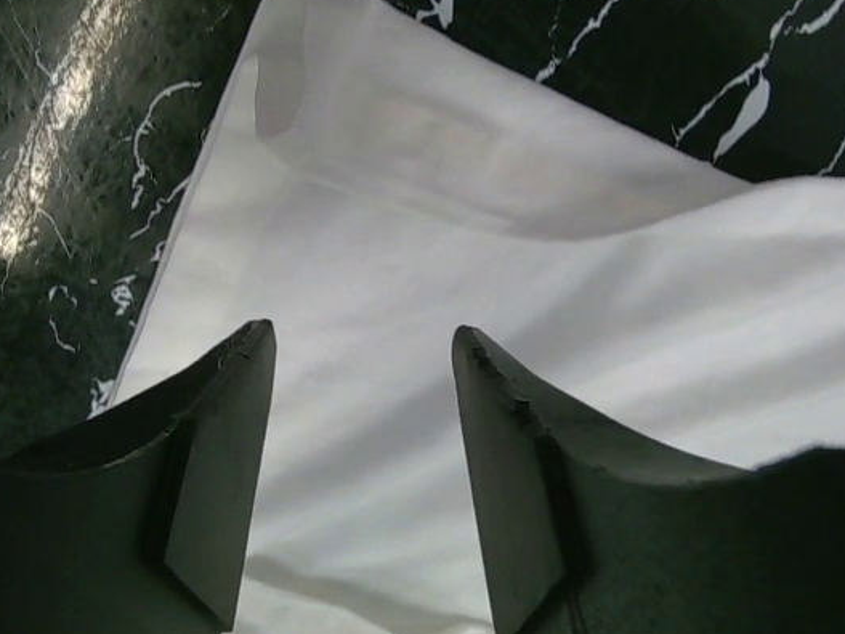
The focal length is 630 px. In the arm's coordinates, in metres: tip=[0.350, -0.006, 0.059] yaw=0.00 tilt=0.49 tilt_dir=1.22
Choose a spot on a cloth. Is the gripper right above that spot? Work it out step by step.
Cloth: pixel (392, 193)
Spot straight below the gripper: (335, 264)
Gap right in the image: about 0.017 m
Gap up in the image: about 0.023 m
Image right, in the arm's axes = (cos(yaw), sin(yaw)) = (cos(0.00), sin(0.00)) = (1.000, 0.000)
Image up, in the arm's axes = (-sin(yaw), cos(yaw)) = (0.000, 1.000)
Move = gap right * image right + gap up * image up = 0.017 * (1.000, 0.000) + 0.023 * (0.000, 1.000) = (0.017, 0.023) m
Goal = tip + move = (0.350, -0.006) + (0.017, 0.023) = (0.367, 0.017) m
Distance to move = sqrt(0.017^2 + 0.023^2) = 0.029 m
Lined up (within 0.02 m)? 0.029 >= 0.02, so no
